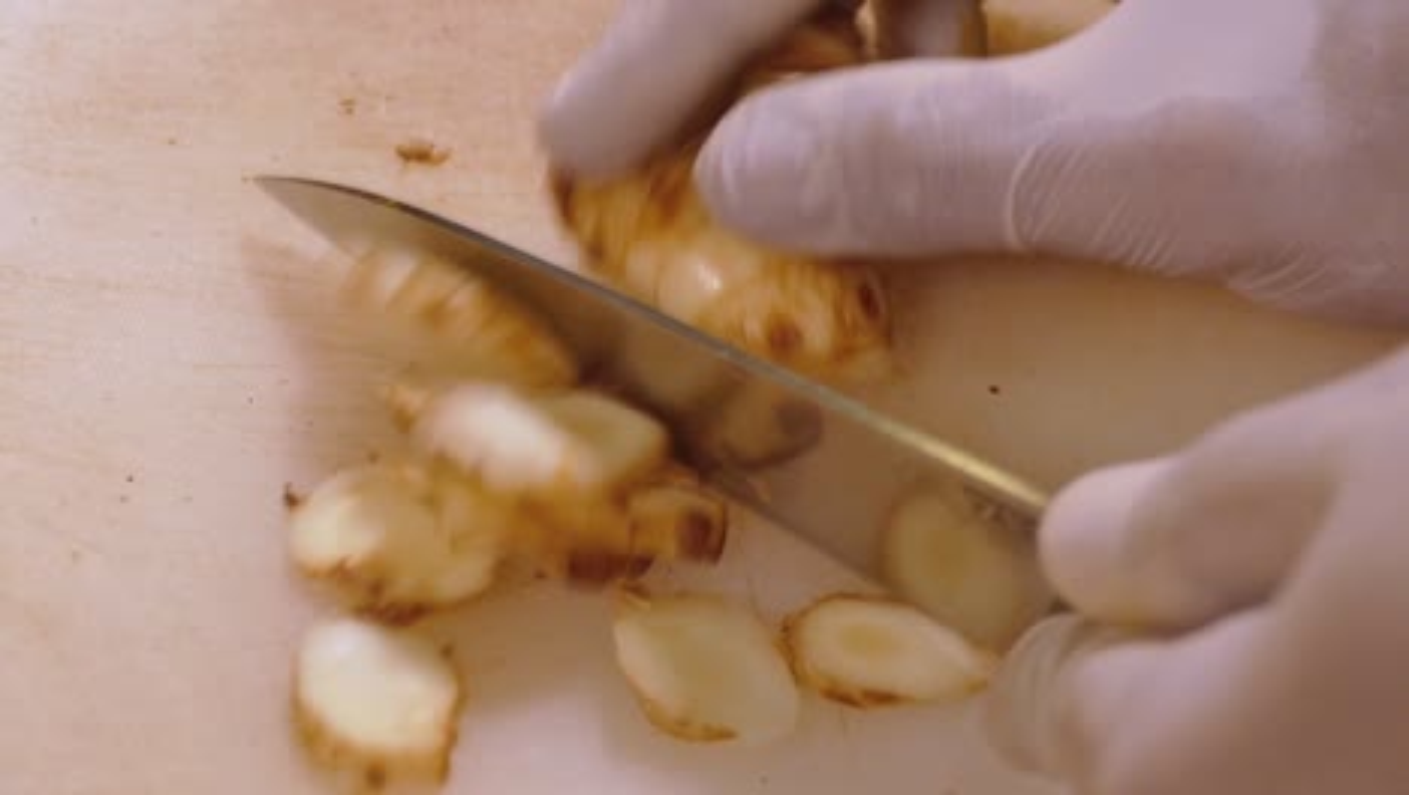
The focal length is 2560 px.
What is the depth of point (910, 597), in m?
0.468
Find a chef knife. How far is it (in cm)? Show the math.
Position in the image: (702, 386)
Opposite edges: (257, 182), (1028, 525)
Size in pixels = sqrt((1028 - 257)^2 + (525 - 182)^2) = 844 px
Real size: about 15.5 cm
Depth = focal length * real size / size in pixels = 2560 * 15.5 / 844 = 47.0 cm
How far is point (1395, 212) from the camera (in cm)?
45.2
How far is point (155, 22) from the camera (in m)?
0.536
